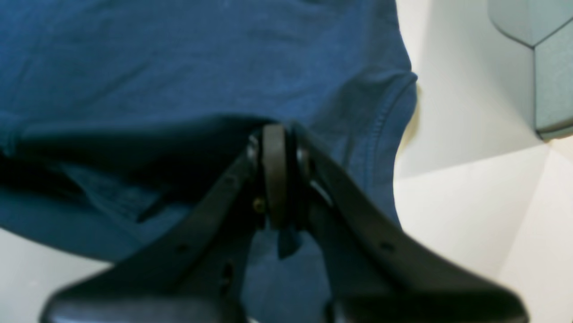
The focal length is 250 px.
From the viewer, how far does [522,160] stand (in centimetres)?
24.1

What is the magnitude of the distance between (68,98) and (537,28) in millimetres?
465

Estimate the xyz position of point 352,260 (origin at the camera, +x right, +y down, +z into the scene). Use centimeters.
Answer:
(1.7, 2.6, 6.6)

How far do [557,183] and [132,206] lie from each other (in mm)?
387

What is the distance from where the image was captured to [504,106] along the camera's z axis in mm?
249

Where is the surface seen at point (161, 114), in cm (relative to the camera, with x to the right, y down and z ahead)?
(-10.1, -3.8, 19.7)

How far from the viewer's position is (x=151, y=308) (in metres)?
0.037

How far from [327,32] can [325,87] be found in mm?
71

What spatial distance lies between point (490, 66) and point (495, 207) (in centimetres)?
14.8

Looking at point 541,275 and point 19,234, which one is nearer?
point 19,234

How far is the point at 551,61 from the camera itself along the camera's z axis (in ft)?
0.800

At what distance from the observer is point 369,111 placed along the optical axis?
0.206 m

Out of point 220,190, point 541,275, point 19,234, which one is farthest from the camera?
point 541,275

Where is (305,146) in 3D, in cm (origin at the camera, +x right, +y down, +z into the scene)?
(0.7, -0.6, 9.9)

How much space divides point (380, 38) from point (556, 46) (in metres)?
0.183

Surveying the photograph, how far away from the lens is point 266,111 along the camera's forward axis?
20.5 cm

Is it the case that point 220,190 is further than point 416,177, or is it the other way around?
point 416,177

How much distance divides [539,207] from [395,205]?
15.1cm

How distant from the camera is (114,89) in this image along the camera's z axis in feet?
0.642

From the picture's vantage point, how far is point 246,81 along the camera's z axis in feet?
0.686

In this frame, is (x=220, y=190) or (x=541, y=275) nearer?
(x=220, y=190)

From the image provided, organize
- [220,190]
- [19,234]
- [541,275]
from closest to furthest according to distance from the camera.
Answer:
[220,190], [19,234], [541,275]

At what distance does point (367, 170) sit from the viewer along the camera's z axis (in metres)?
0.197
